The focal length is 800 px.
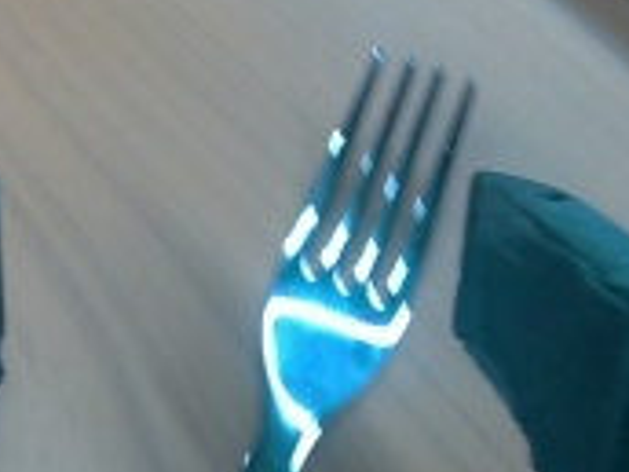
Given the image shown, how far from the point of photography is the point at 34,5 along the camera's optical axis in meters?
0.17

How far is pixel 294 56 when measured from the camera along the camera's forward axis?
16.6cm

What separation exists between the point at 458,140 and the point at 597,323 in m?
0.09

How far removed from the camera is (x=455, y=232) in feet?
0.52

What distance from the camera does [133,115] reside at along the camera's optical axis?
161mm

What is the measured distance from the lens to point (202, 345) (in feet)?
0.49

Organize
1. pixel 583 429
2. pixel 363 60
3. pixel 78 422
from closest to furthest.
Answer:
pixel 583 429
pixel 78 422
pixel 363 60

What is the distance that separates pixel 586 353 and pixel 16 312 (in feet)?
0.35

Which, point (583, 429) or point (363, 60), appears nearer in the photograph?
point (583, 429)

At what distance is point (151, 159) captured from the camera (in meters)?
0.16

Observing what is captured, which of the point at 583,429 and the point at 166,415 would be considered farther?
the point at 166,415

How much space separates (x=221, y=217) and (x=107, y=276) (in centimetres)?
2.5

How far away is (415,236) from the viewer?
157mm

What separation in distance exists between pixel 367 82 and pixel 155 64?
0.04 metres

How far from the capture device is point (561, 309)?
0.277ft

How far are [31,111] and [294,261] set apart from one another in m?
0.06

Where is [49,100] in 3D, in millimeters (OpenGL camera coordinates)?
(-56, 29, -160)

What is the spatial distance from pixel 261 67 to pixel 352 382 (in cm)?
6.6

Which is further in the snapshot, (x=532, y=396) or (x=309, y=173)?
(x=309, y=173)

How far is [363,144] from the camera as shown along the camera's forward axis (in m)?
0.16

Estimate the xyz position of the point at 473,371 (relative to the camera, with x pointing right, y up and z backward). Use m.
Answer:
(0.027, -0.024, -0.151)

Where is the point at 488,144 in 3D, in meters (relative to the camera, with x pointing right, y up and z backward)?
(0.033, 0.018, -0.163)

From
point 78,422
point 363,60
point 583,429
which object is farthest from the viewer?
point 363,60
